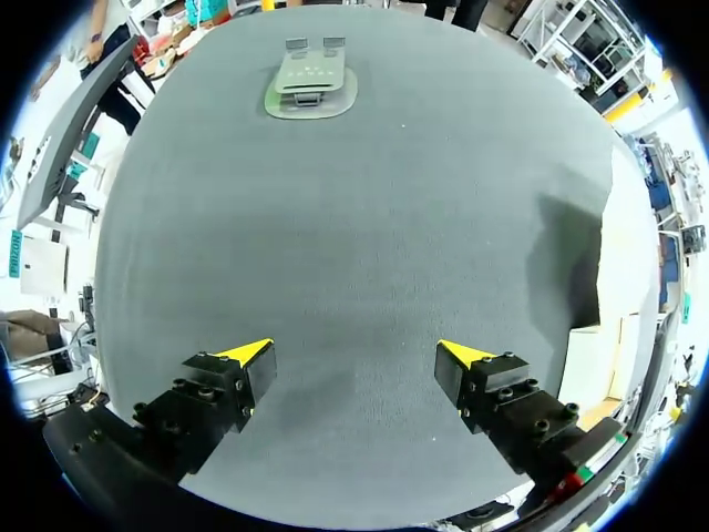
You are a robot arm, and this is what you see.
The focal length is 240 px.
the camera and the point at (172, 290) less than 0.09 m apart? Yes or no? no
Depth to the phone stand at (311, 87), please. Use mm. approximately 148 mm
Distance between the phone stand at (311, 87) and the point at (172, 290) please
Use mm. approximately 195 mm
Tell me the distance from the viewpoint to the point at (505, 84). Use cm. approximately 19.0 cm
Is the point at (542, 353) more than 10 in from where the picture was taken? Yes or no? no
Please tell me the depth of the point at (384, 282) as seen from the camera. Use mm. approximately 150 mm
